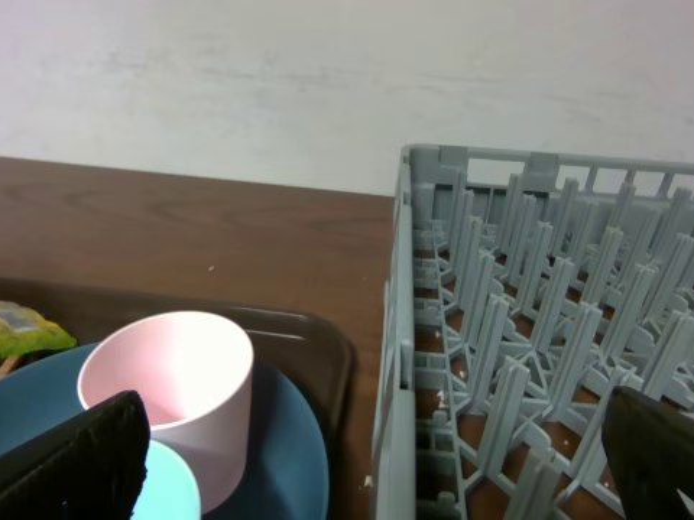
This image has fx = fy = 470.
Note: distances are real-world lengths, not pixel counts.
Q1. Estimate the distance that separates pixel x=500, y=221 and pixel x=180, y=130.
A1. 42.2 centimeters.

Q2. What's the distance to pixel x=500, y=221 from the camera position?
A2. 48.4 centimeters.

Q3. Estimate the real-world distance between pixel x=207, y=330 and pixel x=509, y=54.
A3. 44.4 centimeters.

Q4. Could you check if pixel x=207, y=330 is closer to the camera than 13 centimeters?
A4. No.

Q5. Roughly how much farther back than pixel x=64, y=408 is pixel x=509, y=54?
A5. 23.5 centimeters.

